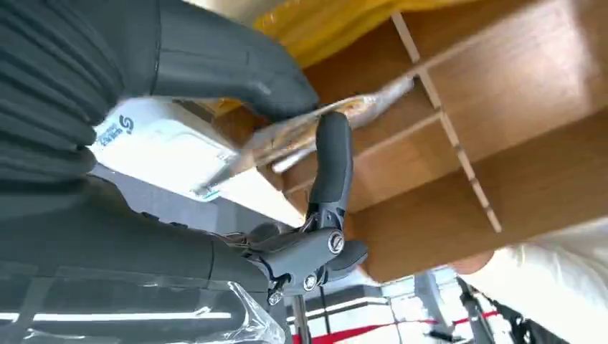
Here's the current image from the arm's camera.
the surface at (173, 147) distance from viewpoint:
224mm.
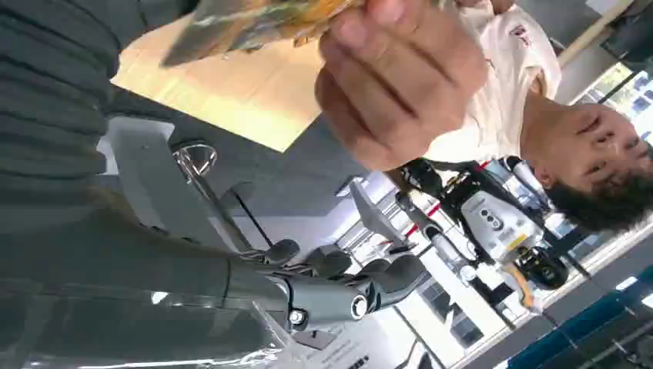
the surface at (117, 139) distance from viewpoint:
1245mm.
